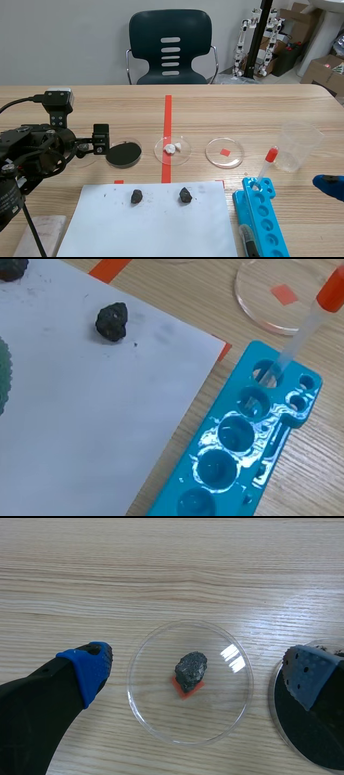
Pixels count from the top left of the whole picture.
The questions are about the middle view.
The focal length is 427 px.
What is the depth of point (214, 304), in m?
0.364
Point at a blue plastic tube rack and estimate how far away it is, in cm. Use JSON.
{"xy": [250, 463], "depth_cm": 21.8}
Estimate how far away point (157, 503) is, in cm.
19.7
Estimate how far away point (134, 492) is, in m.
0.267
